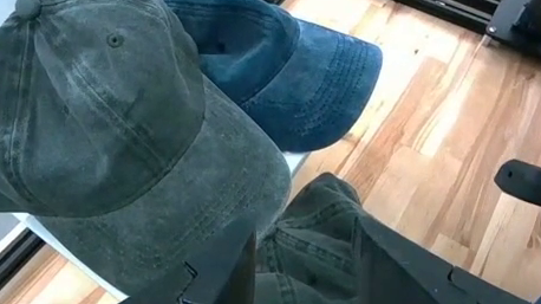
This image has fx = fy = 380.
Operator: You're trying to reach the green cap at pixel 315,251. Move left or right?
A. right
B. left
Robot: A. right
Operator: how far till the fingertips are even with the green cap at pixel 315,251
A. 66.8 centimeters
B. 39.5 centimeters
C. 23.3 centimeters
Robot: C. 23.3 centimeters
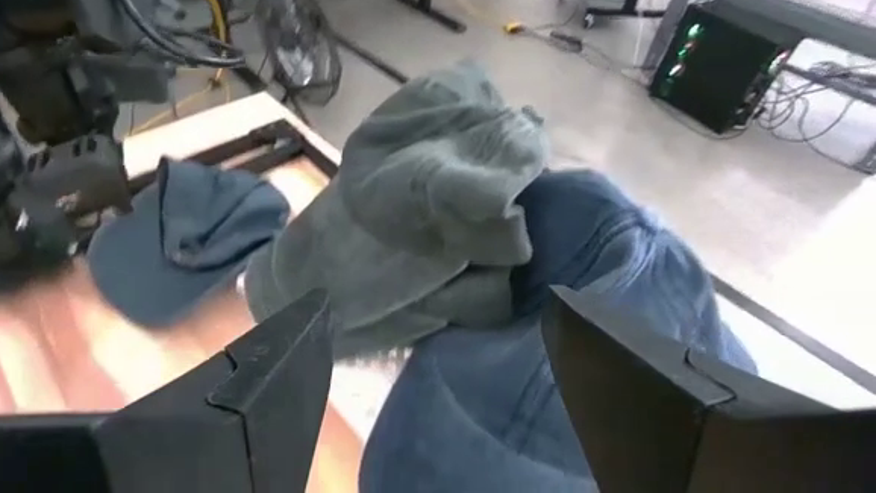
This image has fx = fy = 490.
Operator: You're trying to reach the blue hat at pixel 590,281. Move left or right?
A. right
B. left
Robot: A. right
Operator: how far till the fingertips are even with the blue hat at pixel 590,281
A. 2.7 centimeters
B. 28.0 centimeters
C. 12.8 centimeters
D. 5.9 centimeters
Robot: C. 12.8 centimeters
